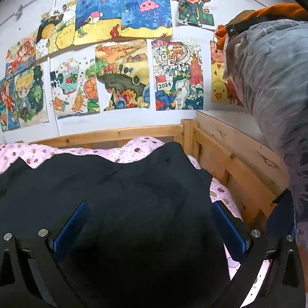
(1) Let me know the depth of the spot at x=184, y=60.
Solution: 61.1 cm
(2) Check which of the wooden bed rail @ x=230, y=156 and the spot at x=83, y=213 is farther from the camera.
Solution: The wooden bed rail @ x=230, y=156
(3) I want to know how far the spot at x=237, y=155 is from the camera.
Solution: 38.7 cm
